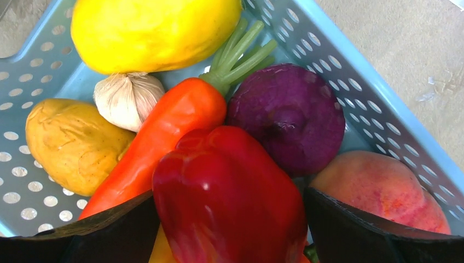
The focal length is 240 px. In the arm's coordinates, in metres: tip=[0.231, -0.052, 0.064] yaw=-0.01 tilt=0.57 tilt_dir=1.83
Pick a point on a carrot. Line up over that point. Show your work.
Carrot: pixel (190, 108)
Where the gripper would land: (232, 193)
Gap right in the image ≈ -0.028 m
Gap up in the image ≈ 0.052 m
Image right, in the arm's axes = (cos(yaw), sin(yaw)) = (cos(-0.01), sin(-0.01)) = (1.000, -0.010)
Image up, in the arm's axes = (-sin(yaw), cos(yaw)) = (0.010, 1.000)
Move = gap right × image right + gap up × image up = -0.028 × (1.000, -0.010) + 0.052 × (0.010, 1.000) = (-0.027, 0.052) m
New position = tip + move = (0.231, -0.052) + (-0.027, 0.052) = (0.204, 0.000) m
Distance to move = √((-0.027)² + 0.052²) = 0.059 m
Lined up before moving (within 0.02 m)? 0.059 ≥ 0.02, so no
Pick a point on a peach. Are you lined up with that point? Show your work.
Peach: pixel (366, 179)
Where the gripper would land: (232, 193)
Gap right in the image ≈ 0.078 m
Gap up in the image ≈ 0.012 m
Image right, in the arm's axes = (cos(yaw), sin(yaw)) = (cos(-0.01), sin(-0.01)) = (1.000, -0.010)
Image up, in the arm's axes = (-sin(yaw), cos(yaw)) = (0.010, 1.000)
Move = gap right × image right + gap up × image up = 0.078 × (1.000, -0.010) + 0.012 × (0.010, 1.000) = (0.078, 0.011) m
New position = tip + move = (0.231, -0.052) + (0.078, 0.011) = (0.309, -0.041) m
Distance to move = √(0.078² + 0.011²) = 0.079 m
Lined up (within 0.02 m)? 0.079 ≥ 0.02, so no
